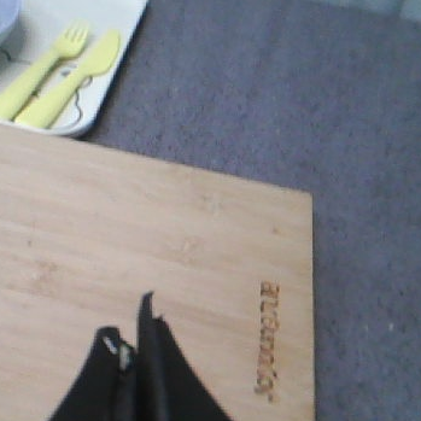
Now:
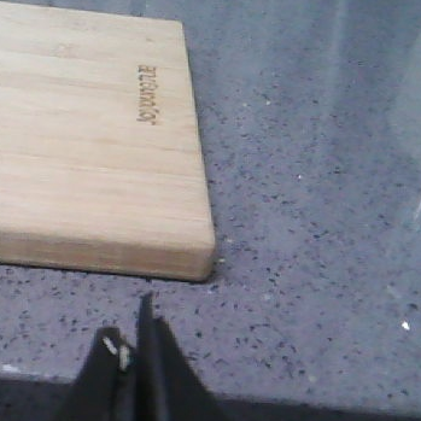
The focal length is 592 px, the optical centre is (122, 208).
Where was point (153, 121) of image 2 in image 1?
[270, 394]
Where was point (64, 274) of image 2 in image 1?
out of view
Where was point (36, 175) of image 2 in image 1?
out of view
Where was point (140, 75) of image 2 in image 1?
[262, 302]
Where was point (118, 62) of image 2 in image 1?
[242, 276]
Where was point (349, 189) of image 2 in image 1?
out of view
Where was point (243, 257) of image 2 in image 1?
out of view
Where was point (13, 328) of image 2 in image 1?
out of view
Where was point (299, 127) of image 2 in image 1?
[420, 373]
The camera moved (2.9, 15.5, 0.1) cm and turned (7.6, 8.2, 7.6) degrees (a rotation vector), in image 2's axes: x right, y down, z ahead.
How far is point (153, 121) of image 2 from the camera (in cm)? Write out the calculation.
Match in image 1: (270, 394)
Lens distortion: small
With the camera's turn undone = (270, 394) rotated by (-7.6, -8.2, -7.6) degrees = (216, 461)
Disparity in y = 461 - 121 = 340 px
Pixels from centre = 461 - 208 = 253 px
Depth = (focal length * move down - pixels from centre * move ahead) / disparity = (592 * 15.5 - 253 * 0.1) / 340 = (9176 - 25.3) / 340 = 9150.7 / 340 = 26.9 cm
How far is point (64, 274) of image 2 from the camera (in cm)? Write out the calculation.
Match in image 1: out of view, so can't triangulate
Depth by eye ≈ 20.5 cm
